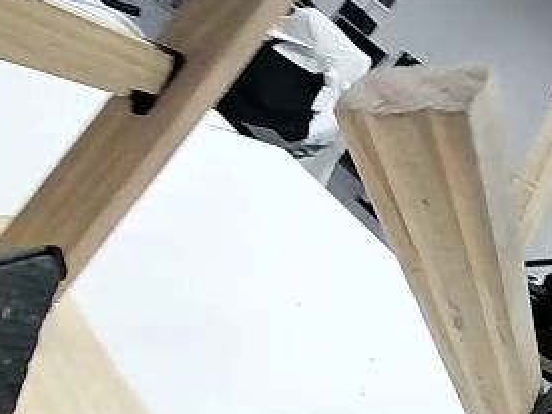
**What's the range from the camera to the spot at (x=81, y=49)? Report lengths in cm. Format: JSON**
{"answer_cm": 22.7}

**How far into the scene is the spot at (x=316, y=195), counting from the camera? Report lengths in cm. Format: JSON**
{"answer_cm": 84.4}

**Give me the depth of the spot at (x=3, y=324). Report lengths in cm. Format: JSON**
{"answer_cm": 7.8}

**What depth would a depth sensor at the camera report for the spot at (x=243, y=392)? Report lengths in cm. Format: JSON**
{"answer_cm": 36.3}

**Compare the depth of the spot at (x=203, y=368) and the spot at (x=67, y=185); which is closer to the camera? Format: JSON**
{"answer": "spot at (x=67, y=185)"}

